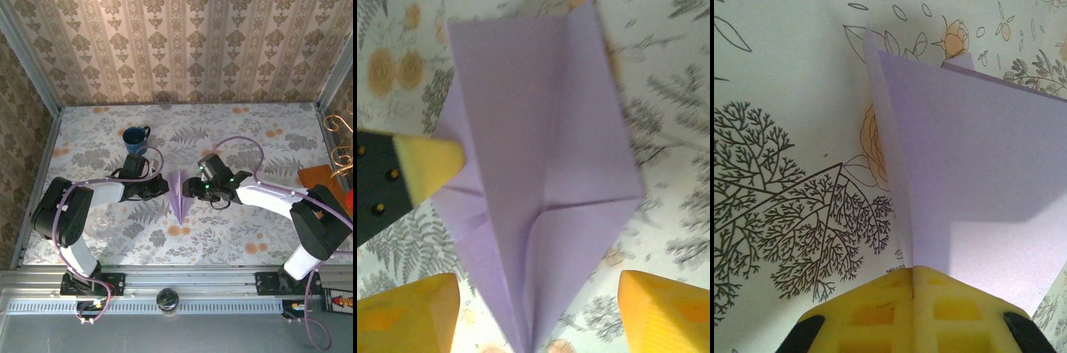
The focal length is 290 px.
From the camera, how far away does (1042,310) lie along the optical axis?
0.235 meters

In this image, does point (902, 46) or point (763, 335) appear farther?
point (902, 46)

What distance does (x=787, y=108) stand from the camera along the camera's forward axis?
87 millimetres

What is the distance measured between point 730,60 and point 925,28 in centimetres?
7.7

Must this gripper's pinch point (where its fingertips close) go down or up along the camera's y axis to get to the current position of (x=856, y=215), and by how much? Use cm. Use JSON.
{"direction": "up", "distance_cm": 2.0}

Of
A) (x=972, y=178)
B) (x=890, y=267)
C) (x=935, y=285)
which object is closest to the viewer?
(x=935, y=285)

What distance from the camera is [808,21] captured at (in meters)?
0.089

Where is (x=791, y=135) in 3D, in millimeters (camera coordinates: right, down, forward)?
(-30, -13, 89)

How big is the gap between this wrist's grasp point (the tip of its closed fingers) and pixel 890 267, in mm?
28

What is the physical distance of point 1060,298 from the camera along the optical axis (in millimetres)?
263

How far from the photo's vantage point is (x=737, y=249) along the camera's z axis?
0.083 meters

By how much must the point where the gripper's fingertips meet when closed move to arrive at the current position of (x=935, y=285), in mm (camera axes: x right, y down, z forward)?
(4, -5, -17)

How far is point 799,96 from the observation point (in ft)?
0.293

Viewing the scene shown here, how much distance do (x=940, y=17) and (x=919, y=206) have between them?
3.32 inches

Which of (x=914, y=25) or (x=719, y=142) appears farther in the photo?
(x=914, y=25)

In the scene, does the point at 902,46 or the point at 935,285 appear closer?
the point at 935,285

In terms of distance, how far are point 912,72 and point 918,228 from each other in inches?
2.12

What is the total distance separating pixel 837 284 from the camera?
0.343ft

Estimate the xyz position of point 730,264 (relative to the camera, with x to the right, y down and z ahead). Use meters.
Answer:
(-0.045, 0.024, 0.082)

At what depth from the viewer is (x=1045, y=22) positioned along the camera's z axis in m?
0.188

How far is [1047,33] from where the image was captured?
0.191 meters

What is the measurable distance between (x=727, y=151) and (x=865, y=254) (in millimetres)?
60

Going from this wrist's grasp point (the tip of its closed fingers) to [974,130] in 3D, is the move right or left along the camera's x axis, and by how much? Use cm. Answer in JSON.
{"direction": "right", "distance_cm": 2.1}

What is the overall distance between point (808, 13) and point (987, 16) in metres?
0.100

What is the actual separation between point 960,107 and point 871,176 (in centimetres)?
4.1

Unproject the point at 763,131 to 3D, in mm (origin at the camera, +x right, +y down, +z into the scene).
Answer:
(-36, -13, 84)

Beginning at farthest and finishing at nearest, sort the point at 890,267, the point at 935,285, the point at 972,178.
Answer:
1. the point at 890,267
2. the point at 972,178
3. the point at 935,285
